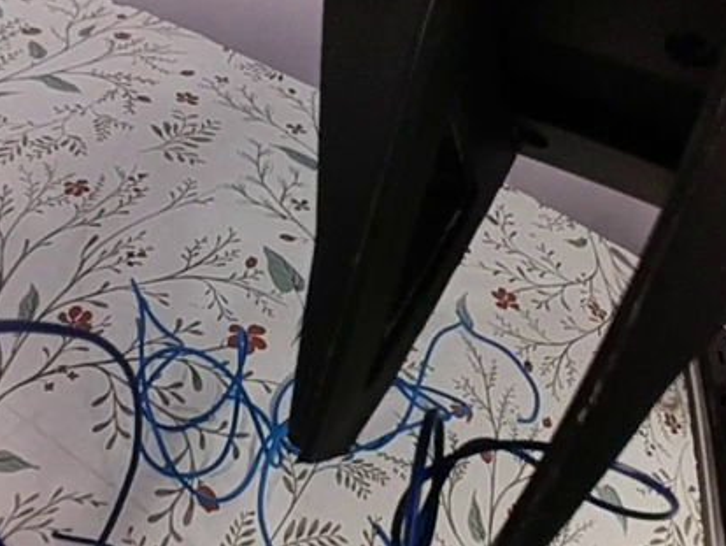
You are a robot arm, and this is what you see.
Okay, pixel (11,434) versus pixel (476,329): which one's closer to the camera? pixel (11,434)
Okay, pixel (272,209) versus pixel (113,18): which one's closer to the camera? pixel (272,209)
Okay, pixel (188,297) versus pixel (419,160): which one's closer to the camera? pixel (419,160)
How much distance separates the camera from pixel (442,78), in millimetres? Number only. 81
Estimate, in the real 3D scene, the distance from pixel (113,18) to pixel (272,209). In millimetres, please. Number only. 264
how far between pixel (442,78) and pixel (11,434)
In millimetres, please. Number only. 194
